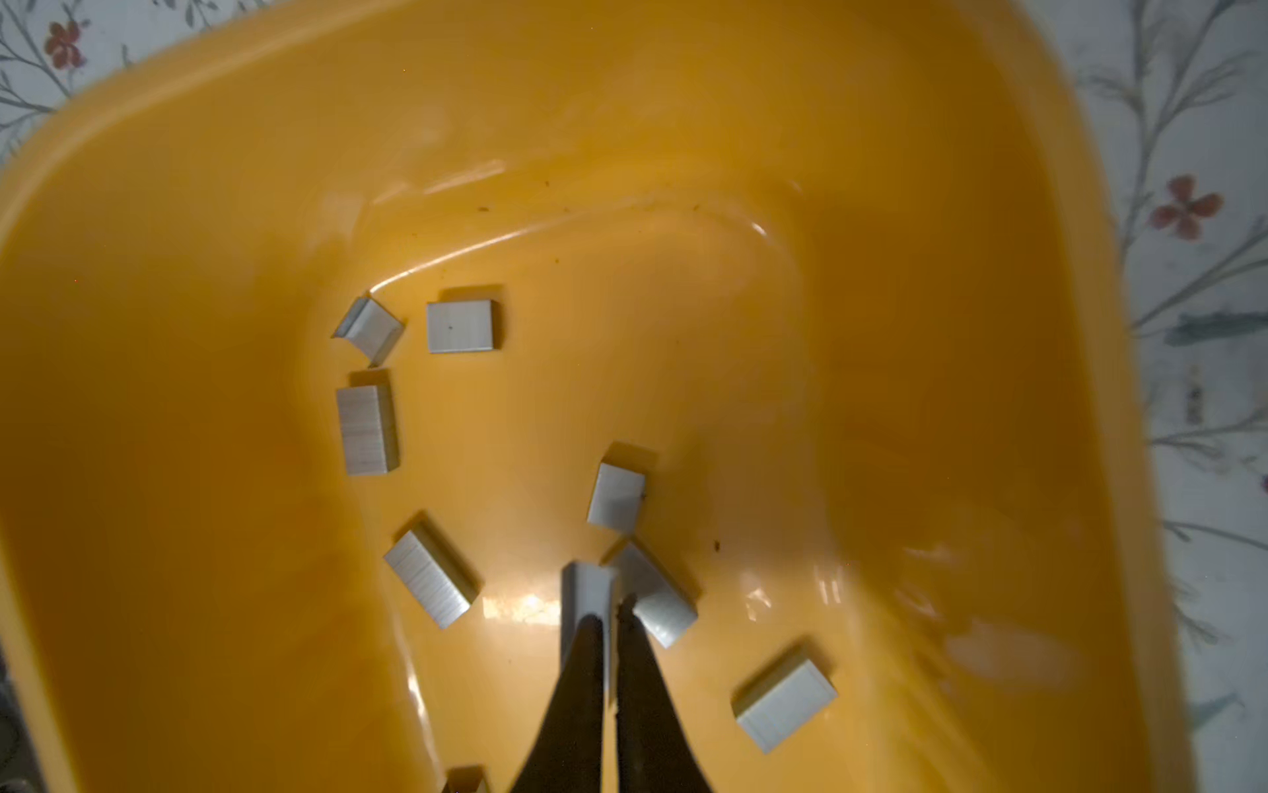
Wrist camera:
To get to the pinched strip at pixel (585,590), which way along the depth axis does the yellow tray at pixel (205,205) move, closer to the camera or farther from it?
Farther
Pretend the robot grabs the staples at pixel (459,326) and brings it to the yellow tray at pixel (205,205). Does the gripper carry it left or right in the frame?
Left
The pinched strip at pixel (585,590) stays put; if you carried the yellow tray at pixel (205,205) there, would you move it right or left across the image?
Right
